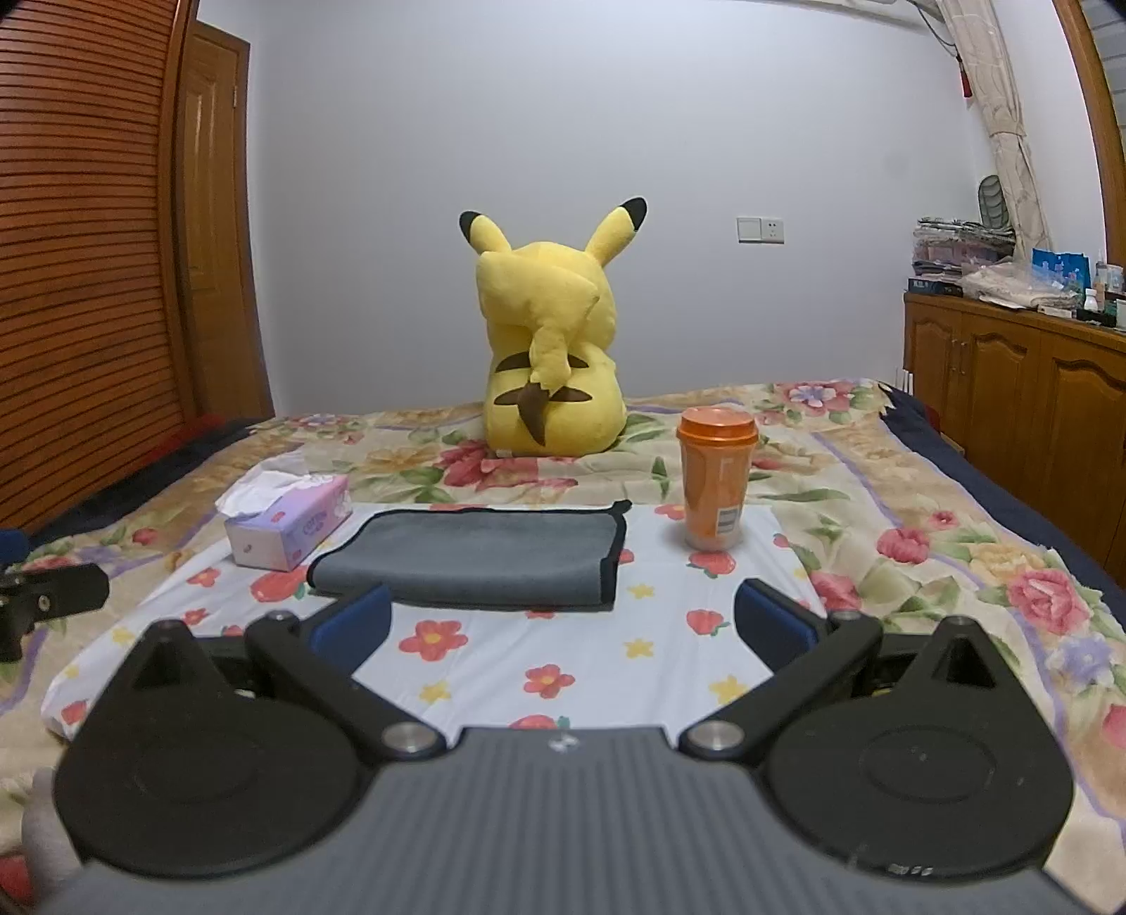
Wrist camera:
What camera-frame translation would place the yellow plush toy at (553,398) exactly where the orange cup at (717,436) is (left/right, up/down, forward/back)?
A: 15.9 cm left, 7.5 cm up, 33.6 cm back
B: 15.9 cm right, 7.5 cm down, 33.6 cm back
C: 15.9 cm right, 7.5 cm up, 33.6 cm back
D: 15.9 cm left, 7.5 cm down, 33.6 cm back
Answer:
B
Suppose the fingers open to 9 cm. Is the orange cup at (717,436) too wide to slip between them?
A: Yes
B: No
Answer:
B
